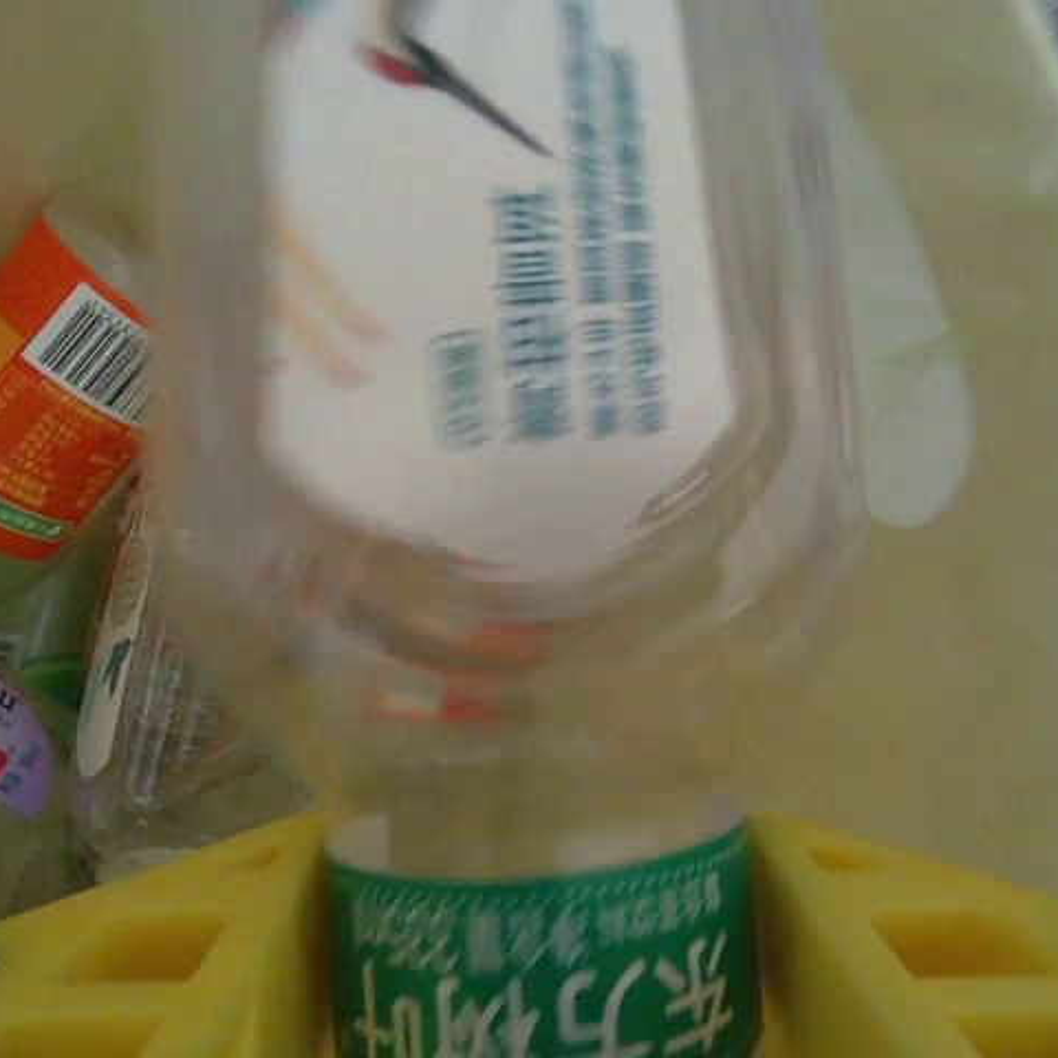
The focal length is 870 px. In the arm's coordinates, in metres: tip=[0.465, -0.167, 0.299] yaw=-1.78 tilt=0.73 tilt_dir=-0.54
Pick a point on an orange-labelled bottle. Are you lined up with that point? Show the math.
Orange-labelled bottle: pixel (14, 397)
Spot straight below the gripper: (548, 859)
Gap right in the picture ~ -0.095 m
Gap up in the picture ~ 0.091 m
Picture right, in the arm's axes = (cos(yaw), sin(yaw)) = (cos(-1.78), sin(-1.78)) = (-0.208, -0.978)
Picture up, in the arm's axes = (-sin(yaw), cos(yaw)) = (0.978, -0.208)
Move = gap right * picture right + gap up * picture up = -0.095 * (-0.208, -0.978) + 0.091 * (0.978, -0.208) = (0.109, 0.074) m
Target = tip + move = (0.465, -0.167) + (0.109, 0.074) = (0.574, -0.093) m
Distance to move = sqrt(0.109**2 + 0.074**2) = 0.132 m
Lined up (within 0.02 m)? 0.132 >= 0.02, so no
